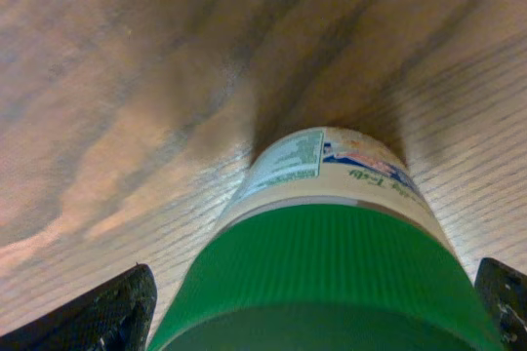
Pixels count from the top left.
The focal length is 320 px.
> Where do I need to move, side to side and up and down, to be pointing at the green Knorr lid at (322,277)?
(a) 0.1 inches right; 1.3 inches down
(b) 0.1 inches right; 1.3 inches up
(b)
